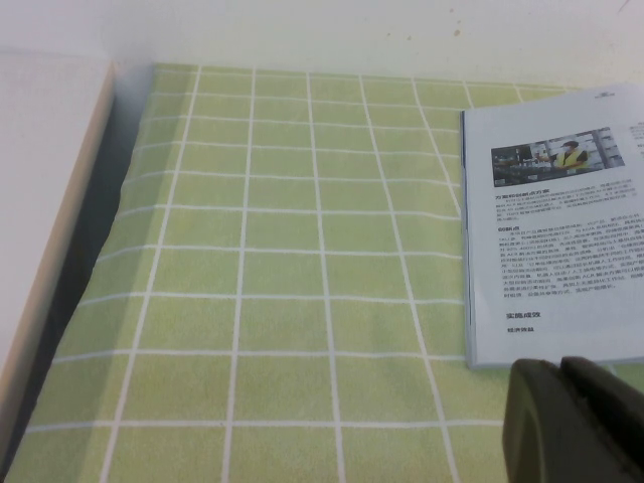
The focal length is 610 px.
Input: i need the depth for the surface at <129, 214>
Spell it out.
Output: four hundred ten millimetres
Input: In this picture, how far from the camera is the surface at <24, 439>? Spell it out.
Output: two hundred seventy-six millimetres
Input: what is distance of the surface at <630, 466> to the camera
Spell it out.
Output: seventy-six millimetres
